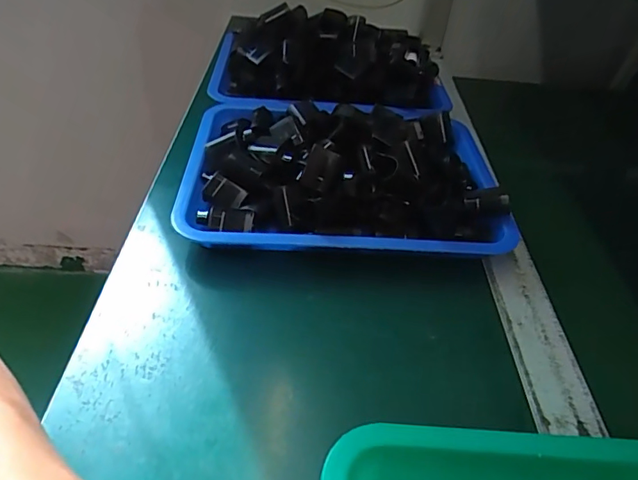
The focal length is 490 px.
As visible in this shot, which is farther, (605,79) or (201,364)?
(605,79)

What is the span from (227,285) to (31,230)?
1.166m

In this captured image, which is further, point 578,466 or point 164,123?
point 164,123

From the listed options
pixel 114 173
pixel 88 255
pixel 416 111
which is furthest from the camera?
pixel 88 255

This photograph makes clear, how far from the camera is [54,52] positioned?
42.27 inches

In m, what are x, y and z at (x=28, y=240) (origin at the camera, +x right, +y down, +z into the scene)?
(-0.817, 0.001, 1.367)

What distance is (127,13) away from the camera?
3.136ft

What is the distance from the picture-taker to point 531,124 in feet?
3.428

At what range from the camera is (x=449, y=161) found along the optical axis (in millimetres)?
536

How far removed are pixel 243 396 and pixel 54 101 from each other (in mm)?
1066

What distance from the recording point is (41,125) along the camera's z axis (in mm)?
1178

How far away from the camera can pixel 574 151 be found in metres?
1.069

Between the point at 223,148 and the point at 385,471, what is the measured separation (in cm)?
37.1

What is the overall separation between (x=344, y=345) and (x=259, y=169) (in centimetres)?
20.0

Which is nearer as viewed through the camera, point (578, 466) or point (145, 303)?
point (578, 466)

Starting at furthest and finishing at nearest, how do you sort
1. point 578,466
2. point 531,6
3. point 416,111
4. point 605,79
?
point 531,6
point 605,79
point 416,111
point 578,466

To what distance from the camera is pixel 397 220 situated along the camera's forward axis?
0.478 m

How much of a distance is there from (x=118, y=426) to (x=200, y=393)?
0.188 feet

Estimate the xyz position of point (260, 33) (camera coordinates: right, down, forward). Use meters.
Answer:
(-0.088, -0.310, 0.730)

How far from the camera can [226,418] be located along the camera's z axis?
1.120ft

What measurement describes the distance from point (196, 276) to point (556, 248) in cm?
107.8

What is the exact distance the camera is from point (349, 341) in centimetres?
40.2

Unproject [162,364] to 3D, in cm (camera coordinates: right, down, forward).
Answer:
(-11.9, 9.4, 36.8)
